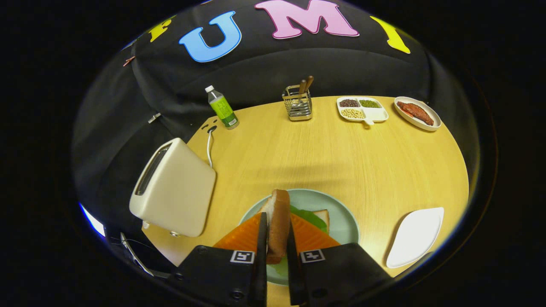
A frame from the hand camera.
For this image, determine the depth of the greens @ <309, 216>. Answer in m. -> 0.18 m or so.
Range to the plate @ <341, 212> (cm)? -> Looks like 19 cm.
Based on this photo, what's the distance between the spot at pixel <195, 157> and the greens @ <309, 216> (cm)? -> 27 cm
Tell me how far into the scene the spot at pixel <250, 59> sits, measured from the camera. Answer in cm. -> The depth is 44 cm.
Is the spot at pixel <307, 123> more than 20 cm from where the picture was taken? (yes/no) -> Yes.
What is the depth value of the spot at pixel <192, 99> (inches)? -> It's about 26 in away.
